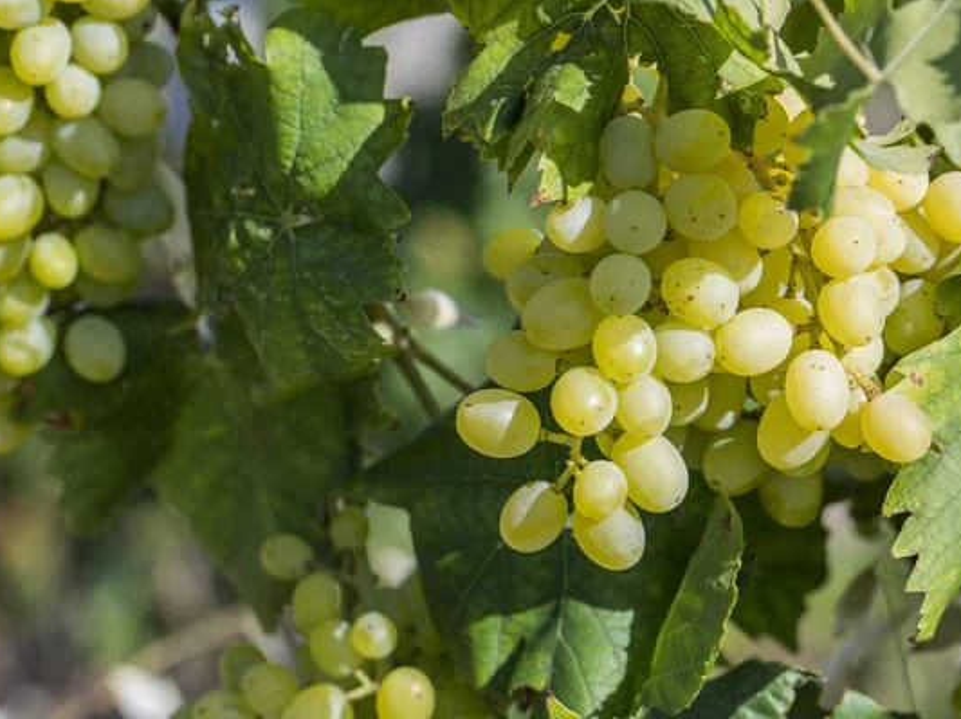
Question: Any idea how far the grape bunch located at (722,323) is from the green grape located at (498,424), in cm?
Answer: 5.9 centimeters

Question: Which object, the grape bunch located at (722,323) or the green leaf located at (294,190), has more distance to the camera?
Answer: the green leaf

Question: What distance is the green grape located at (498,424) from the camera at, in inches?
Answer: 16.6 inches

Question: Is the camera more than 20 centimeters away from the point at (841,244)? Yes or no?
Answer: yes

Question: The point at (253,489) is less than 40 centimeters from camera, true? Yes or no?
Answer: no

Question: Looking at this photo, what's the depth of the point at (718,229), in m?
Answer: 0.419 meters

